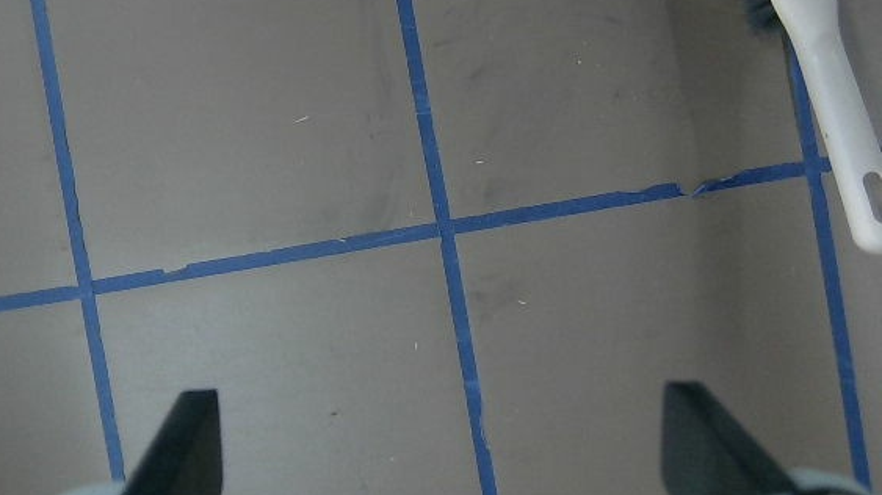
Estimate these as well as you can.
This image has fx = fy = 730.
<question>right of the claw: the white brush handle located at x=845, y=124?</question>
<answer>yes</answer>
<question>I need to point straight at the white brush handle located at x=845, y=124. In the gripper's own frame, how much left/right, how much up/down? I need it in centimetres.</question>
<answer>right 23.7, then up 4.2</answer>
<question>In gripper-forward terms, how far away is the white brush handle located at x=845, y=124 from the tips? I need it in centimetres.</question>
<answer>24.3</answer>
